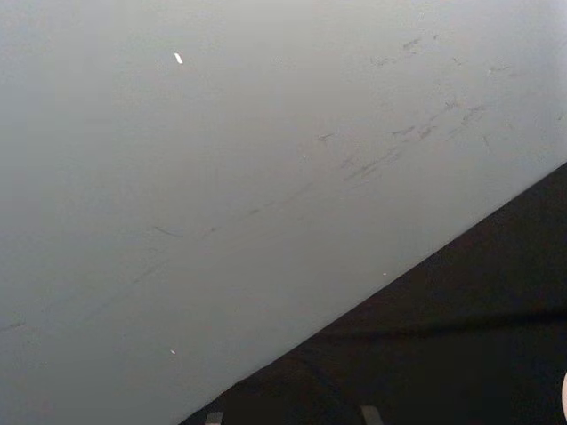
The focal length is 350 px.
<question>Who's closer to the camera, the spot at [523, 291] or the spot at [296, 313]?
Options: the spot at [296, 313] | the spot at [523, 291]</question>
<answer>the spot at [523, 291]</answer>
<question>The spot at [248, 346] is how far from the camera?
Options: 18.9 centimetres | 28.9 centimetres | 44.3 centimetres | 12.3 centimetres</question>
<answer>44.3 centimetres</answer>
<question>For this image, determine the depth of the spot at [407, 399].
Options: 32.5 centimetres | 20.2 centimetres | 52.5 centimetres</question>
<answer>32.5 centimetres</answer>
<question>Guess how far the spot at [214, 123] is from the lens.
Options: 17.7 centimetres | 8.3 centimetres | 37.6 centimetres | 3.9 centimetres</question>
<answer>37.6 centimetres</answer>
<question>Seen from the camera, which is farther off, the spot at [359, 266] or the spot at [258, 45]?
Options: the spot at [258, 45] | the spot at [359, 266]</question>
<answer>the spot at [359, 266]</answer>
<question>How far do you reckon the spot at [248, 346] is from the spot at [523, 291]?
Options: 64.0 centimetres | 32.3 centimetres</question>
<answer>32.3 centimetres</answer>
<question>How far apart, point to point, are the spot at [214, 123] and the spot at [258, 45]?
Options: 5.9 centimetres | 26.0 centimetres | 9.6 centimetres | 15.8 centimetres</question>
<answer>9.6 centimetres</answer>
